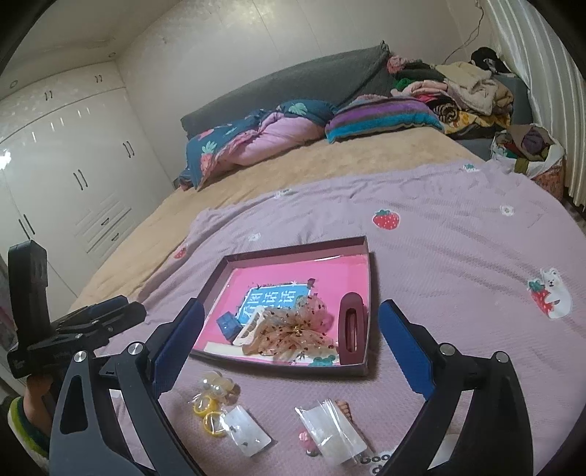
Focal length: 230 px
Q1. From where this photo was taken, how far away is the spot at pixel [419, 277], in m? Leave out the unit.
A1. 0.293

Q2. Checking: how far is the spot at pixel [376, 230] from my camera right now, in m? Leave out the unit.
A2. 0.416

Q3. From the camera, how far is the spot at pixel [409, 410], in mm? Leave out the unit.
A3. 161

